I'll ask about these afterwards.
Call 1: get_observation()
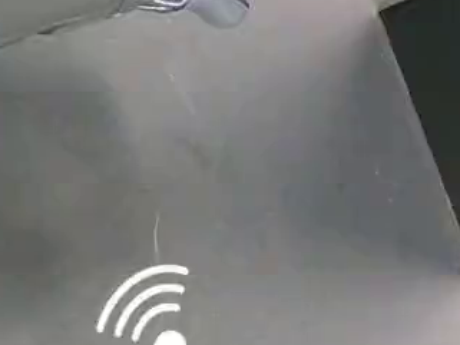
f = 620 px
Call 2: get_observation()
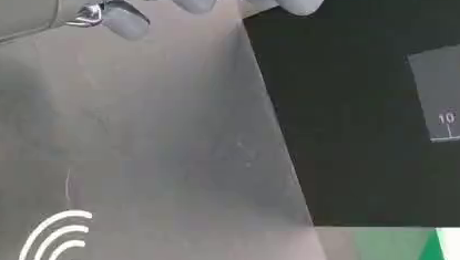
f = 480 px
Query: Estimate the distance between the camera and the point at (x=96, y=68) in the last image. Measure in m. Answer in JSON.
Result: {"value_m": 0.194}
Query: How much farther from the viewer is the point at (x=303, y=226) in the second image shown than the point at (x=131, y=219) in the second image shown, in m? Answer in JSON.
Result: {"value_m": 0.097}
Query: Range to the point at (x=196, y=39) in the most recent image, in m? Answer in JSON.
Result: {"value_m": 0.244}
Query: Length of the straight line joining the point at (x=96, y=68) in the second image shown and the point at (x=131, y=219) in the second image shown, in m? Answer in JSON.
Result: {"value_m": 0.065}
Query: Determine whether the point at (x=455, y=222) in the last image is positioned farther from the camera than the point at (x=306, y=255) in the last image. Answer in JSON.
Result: {"value": false}
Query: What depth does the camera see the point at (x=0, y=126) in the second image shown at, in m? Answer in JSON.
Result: {"value_m": 0.159}
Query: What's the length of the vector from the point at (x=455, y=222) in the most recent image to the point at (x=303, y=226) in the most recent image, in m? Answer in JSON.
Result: {"value_m": 0.088}
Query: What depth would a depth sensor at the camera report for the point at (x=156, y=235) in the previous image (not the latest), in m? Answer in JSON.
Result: {"value_m": 0.190}
